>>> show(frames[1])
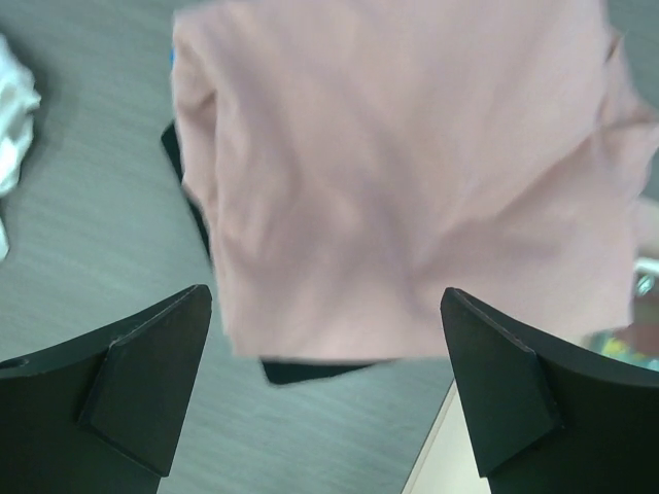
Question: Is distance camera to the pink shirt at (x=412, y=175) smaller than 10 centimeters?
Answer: no

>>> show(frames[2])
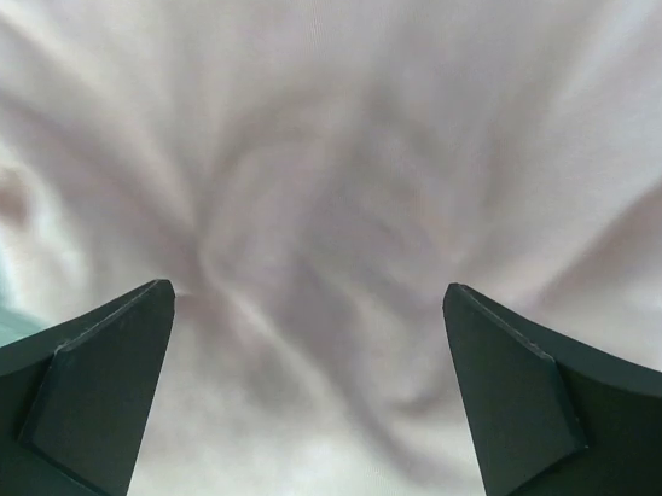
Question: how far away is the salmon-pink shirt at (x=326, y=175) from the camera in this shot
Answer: 19.7 centimeters

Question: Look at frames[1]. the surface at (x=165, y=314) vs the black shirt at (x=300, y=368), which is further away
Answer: the black shirt at (x=300, y=368)

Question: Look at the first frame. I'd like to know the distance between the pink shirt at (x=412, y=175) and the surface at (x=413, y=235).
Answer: 3.4 centimeters

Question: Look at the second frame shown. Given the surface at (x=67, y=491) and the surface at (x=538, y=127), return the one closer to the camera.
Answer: the surface at (x=67, y=491)

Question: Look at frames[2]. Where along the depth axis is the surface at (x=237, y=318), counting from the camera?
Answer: 22.2 centimeters

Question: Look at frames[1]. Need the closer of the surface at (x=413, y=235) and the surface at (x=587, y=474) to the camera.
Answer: the surface at (x=587, y=474)

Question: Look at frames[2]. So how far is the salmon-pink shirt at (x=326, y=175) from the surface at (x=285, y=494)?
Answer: 17.6 centimeters

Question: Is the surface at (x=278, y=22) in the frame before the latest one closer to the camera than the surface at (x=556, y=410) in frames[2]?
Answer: no

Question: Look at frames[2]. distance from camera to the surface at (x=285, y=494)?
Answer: 25.7 centimeters

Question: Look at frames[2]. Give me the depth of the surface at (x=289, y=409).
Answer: 23.7 centimeters

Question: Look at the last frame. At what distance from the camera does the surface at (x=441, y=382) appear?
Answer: 23.1 centimeters

